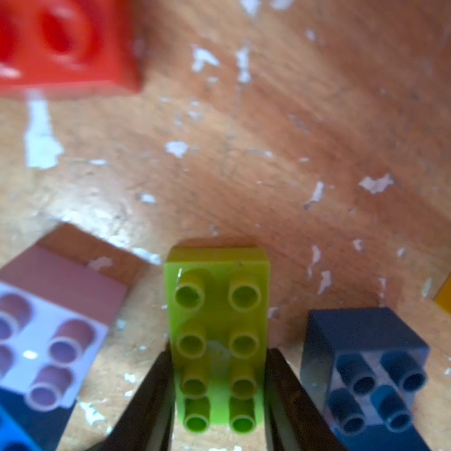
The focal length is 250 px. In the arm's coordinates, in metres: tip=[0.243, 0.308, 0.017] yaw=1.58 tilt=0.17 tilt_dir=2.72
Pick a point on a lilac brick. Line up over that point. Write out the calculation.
Lilac brick: at (50, 304)
Spot straight below the gripper: (220, 363)
Error right in the image ≈ -0.046 m
Error up in the image ≈ 0.036 m
Image right, in the arm's axes = (cos(yaw), sin(yaw)) = (cos(1.58), sin(1.58)) = (-0.009, 1.000)
Image up, in the arm's axes = (-sin(yaw), cos(yaw)) = (-1.000, -0.009)
Move = error right × image right + error up × image up = -0.046 × (-0.009, 1.000) + 0.036 × (-1.000, -0.009) = (-0.036, -0.046) m
New position = tip + move = (0.243, 0.308) + (-0.036, -0.046) = (0.207, 0.262) m
Distance to move = √((-0.036)² + (-0.046)²) = 0.058 m
Lined up before the move (within 0.02 m)? 0.058 ≥ 0.02, so no
